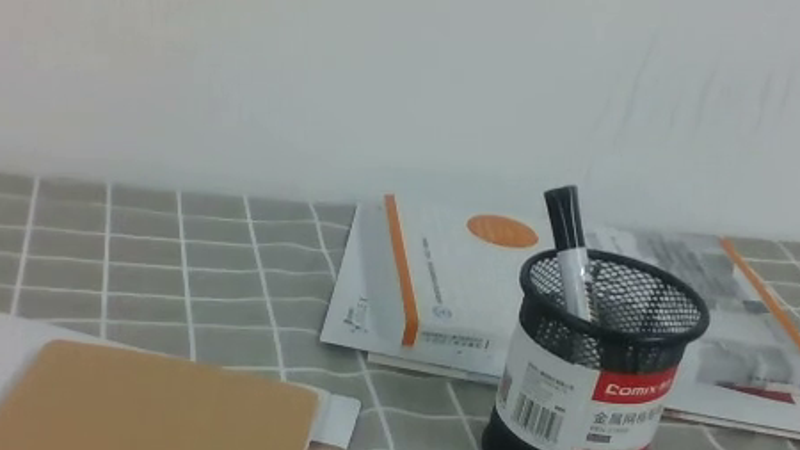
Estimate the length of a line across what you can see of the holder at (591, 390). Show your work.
Actual size: about 7.8 cm
Edge pixels: (506, 358), (665, 398)
Size in pixels = sqrt((665 - 506)^2 + (398 - 358)^2) = 164 px
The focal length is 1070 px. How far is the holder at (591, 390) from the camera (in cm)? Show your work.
Distance from the camera = focal length * actual size / size in pixels = 1070 * 7.8 / 164 = 50.9 cm
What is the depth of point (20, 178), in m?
0.770
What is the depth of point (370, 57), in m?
0.769
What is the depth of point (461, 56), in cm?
77.6
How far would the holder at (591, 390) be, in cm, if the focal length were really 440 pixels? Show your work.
Distance from the camera = focal length * actual size / size in pixels = 440 * 7.8 / 164 = 20.9 cm
